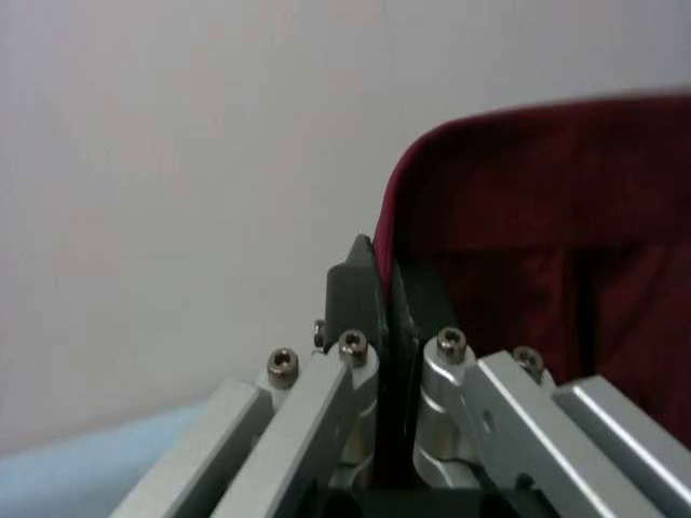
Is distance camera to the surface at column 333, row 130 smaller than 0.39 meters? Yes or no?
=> No.
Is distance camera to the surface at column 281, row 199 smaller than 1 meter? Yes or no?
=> Yes.
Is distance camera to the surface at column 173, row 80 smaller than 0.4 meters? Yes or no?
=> No.
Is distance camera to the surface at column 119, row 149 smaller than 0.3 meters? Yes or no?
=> No.
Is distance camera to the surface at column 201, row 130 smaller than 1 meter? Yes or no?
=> Yes.
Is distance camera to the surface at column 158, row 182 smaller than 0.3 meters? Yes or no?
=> No.
